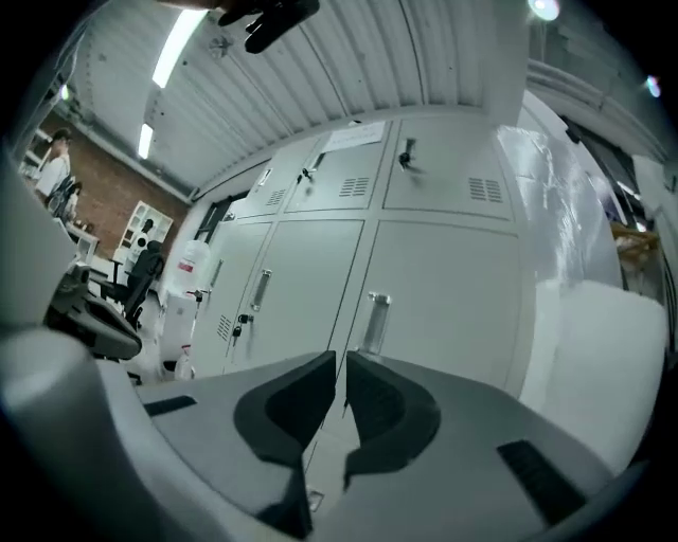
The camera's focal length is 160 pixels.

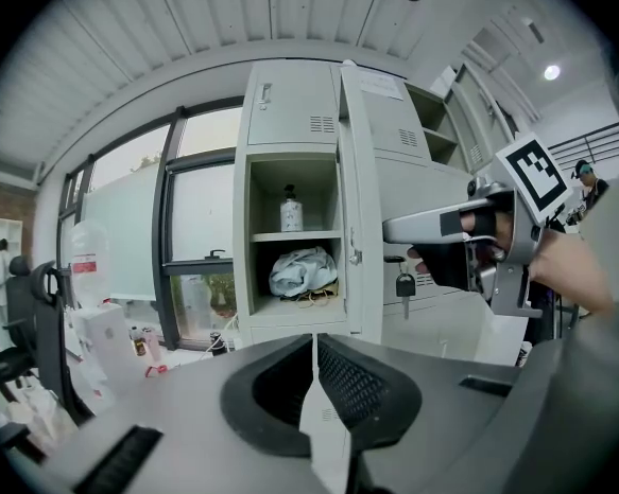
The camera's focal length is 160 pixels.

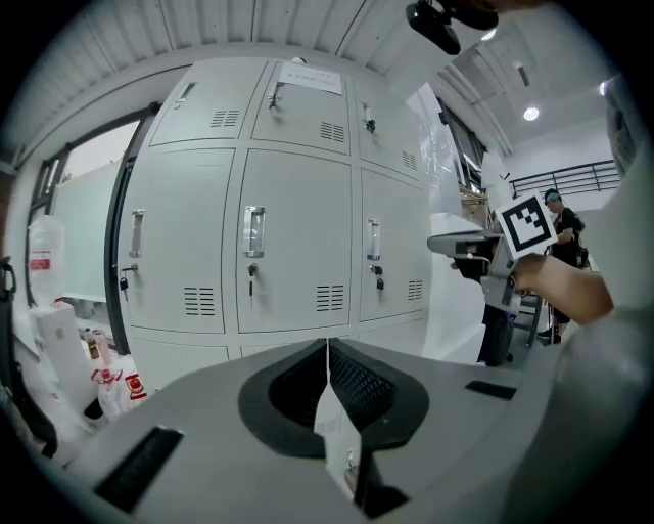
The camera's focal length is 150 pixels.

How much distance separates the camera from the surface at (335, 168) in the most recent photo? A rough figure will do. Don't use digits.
Thirty-six centimetres
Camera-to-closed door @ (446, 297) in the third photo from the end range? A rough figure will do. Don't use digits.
Twenty-two centimetres
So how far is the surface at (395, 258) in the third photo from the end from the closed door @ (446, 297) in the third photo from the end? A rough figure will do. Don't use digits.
Ten centimetres
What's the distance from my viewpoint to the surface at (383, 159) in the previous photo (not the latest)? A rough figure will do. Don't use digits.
Forty-two centimetres
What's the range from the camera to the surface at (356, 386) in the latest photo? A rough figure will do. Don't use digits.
Seven centimetres
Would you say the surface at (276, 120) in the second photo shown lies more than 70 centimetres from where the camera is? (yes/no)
No
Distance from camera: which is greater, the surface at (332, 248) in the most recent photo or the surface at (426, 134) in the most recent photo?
The surface at (426, 134) in the most recent photo
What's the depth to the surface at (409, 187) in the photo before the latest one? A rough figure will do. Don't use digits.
Forty-two centimetres
